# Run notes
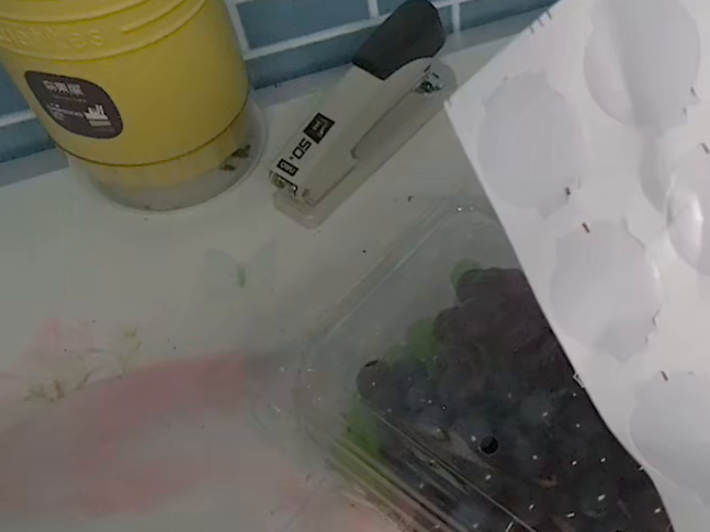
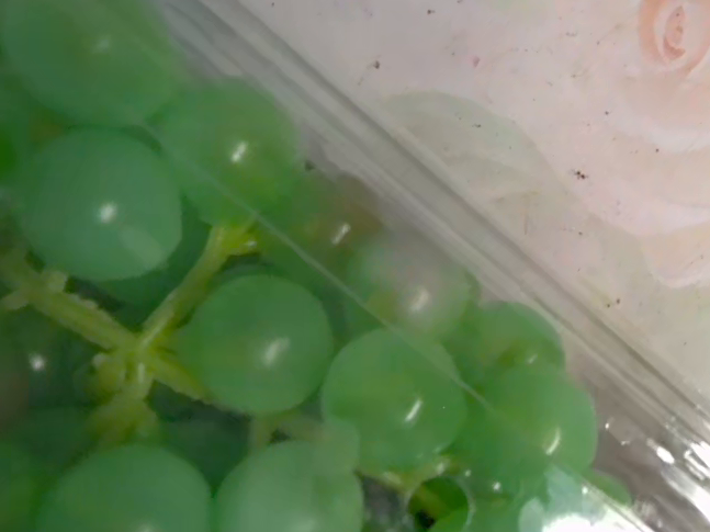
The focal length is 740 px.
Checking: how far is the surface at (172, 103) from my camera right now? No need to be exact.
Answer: Approximately 4 in
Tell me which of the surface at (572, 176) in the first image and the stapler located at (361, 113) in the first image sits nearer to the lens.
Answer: The surface at (572, 176) in the first image
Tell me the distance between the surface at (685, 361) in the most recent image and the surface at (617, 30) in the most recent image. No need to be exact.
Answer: Approximately 3 in
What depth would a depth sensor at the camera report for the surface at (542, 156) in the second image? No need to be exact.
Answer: Approximately 7 in
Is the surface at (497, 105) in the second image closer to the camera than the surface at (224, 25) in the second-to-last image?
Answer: Yes
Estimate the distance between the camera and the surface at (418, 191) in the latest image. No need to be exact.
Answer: Approximately 7 in
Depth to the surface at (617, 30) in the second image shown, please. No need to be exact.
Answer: Approximately 8 in
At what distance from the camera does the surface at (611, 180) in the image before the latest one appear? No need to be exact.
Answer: Approximately 5 in
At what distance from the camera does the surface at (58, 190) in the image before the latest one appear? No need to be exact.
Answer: Approximately 21 in
